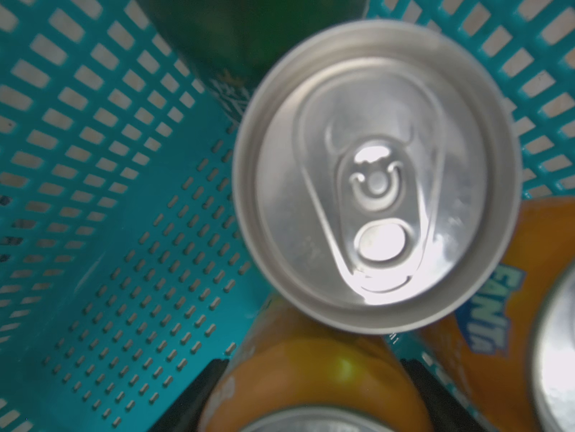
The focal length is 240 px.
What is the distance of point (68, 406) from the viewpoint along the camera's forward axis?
0.17 meters

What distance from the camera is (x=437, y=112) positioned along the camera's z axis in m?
0.04

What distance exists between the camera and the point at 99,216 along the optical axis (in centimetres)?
16.0

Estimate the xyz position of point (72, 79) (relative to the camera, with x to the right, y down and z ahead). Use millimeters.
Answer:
(-84, -50, 105)

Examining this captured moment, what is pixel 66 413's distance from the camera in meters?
0.17

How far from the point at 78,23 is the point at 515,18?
151 mm

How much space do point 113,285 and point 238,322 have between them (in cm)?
8.5

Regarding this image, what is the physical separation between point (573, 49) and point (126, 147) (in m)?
0.20

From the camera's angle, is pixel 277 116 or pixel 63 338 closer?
pixel 277 116

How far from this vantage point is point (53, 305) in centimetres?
16.3

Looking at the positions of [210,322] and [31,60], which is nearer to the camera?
[31,60]

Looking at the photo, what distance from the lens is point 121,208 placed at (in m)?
0.16

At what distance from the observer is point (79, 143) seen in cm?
12.0

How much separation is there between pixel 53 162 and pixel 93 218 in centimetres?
4.8

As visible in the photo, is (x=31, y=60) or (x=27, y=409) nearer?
(x=31, y=60)

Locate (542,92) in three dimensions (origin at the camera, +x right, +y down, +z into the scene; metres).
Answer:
(0.087, -0.040, 0.077)

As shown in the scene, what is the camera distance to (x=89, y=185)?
5.42 inches
